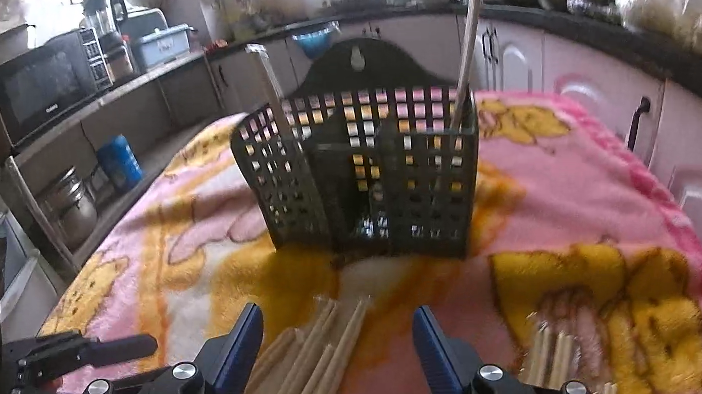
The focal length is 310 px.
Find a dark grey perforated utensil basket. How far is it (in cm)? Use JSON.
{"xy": [411, 176], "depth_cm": 19.4}
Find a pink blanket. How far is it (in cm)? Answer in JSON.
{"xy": [577, 238], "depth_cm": 20.7}
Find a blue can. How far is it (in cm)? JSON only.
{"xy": [117, 158], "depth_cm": 84.3}
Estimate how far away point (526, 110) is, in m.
0.418
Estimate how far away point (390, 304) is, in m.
0.209
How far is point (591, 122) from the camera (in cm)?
35.9
